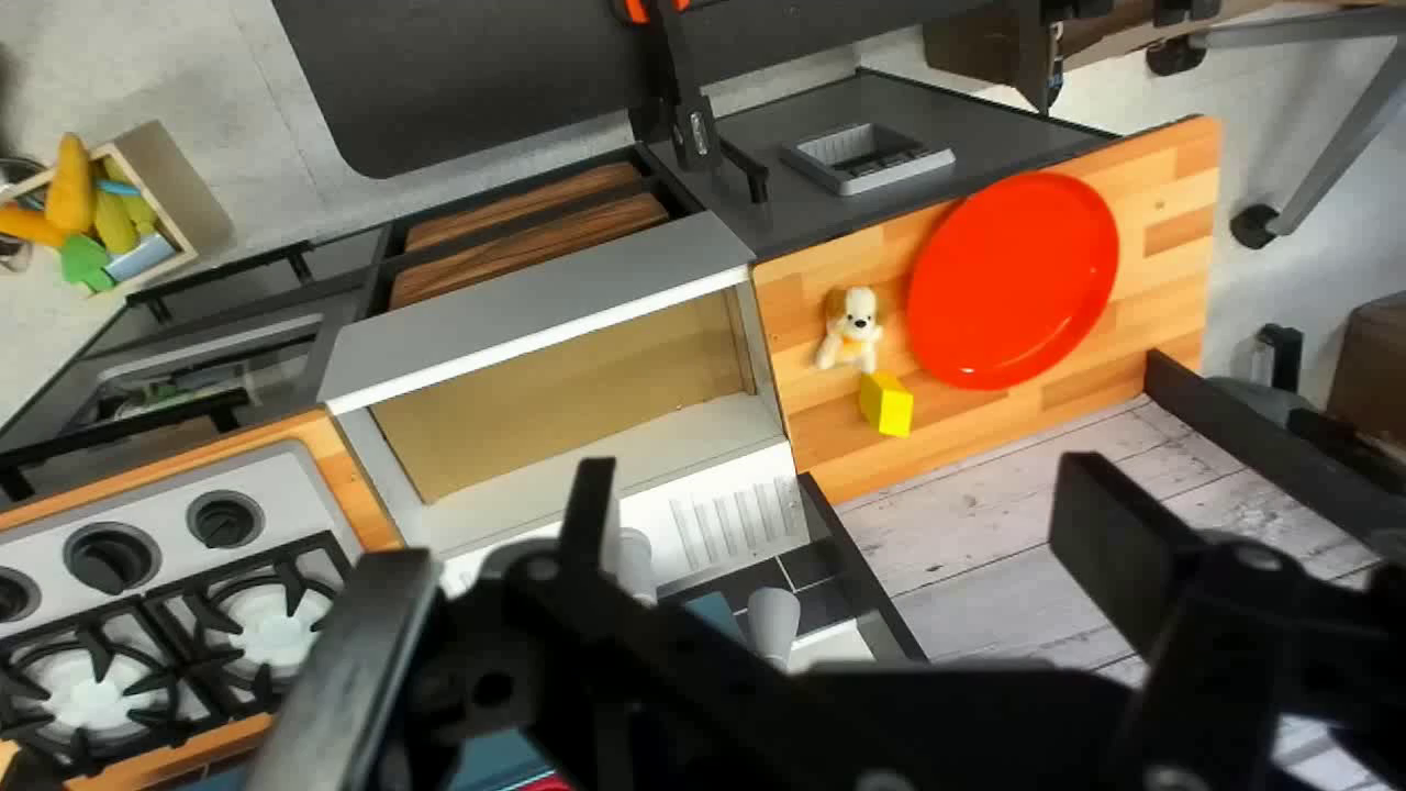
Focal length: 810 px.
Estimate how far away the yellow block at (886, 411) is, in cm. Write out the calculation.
Actual size ~ 5.1 cm
Endpoints: (886, 372), (886, 435)
Apparent size = 435 - 372 = 63 px
Distance from the camera = focal length * actual size / apparent size = 810 * 5.1 / 63 = 65.6 cm
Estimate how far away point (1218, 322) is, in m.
1.43
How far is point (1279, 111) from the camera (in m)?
1.28
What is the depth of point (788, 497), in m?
0.72
